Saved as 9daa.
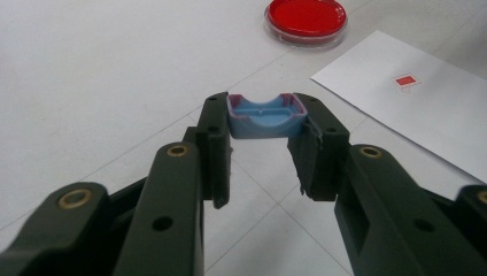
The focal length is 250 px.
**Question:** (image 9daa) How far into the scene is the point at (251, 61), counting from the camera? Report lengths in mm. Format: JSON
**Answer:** {"estimate_mm": 222}

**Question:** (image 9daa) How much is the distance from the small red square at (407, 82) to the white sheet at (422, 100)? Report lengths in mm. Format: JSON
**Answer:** {"estimate_mm": 21}

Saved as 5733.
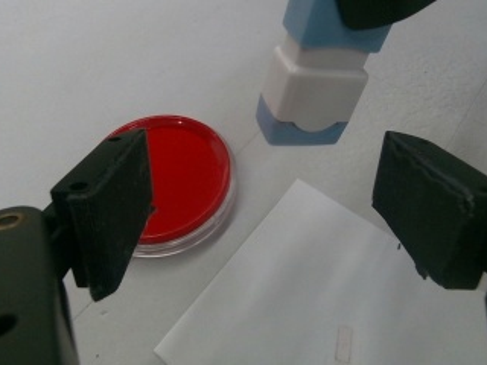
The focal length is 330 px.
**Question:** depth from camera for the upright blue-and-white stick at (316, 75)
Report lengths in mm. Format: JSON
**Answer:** {"estimate_mm": 83}

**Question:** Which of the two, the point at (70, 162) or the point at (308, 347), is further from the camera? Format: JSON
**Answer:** {"estimate": "point at (70, 162)"}

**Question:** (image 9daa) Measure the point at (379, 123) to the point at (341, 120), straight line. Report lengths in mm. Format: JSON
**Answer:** {"estimate_mm": 27}

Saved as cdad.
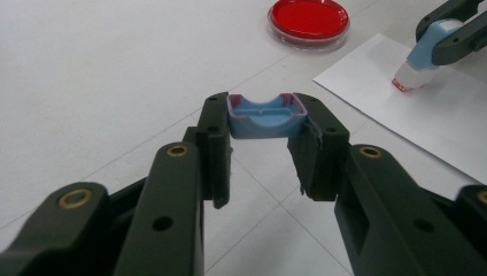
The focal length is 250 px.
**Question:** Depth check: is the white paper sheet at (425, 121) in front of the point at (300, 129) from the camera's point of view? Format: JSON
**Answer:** {"estimate": false}

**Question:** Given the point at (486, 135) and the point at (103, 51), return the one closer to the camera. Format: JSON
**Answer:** {"estimate": "point at (486, 135)"}

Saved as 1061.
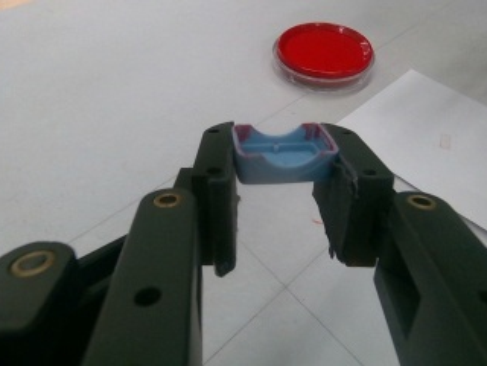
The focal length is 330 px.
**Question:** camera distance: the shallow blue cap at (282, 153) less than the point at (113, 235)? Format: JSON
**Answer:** {"estimate": true}

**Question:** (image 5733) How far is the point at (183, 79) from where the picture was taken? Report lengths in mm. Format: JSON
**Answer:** {"estimate_mm": 226}

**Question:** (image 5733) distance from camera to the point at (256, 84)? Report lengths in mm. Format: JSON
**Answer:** {"estimate_mm": 221}

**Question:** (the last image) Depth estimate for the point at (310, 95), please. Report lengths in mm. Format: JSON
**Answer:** {"estimate_mm": 246}

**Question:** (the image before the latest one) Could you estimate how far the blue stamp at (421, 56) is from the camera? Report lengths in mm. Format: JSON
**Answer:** {"estimate_mm": 179}

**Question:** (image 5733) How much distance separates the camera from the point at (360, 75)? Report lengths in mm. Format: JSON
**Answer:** {"estimate_mm": 87}

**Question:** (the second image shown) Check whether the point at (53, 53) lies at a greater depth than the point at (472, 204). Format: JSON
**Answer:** {"estimate": true}

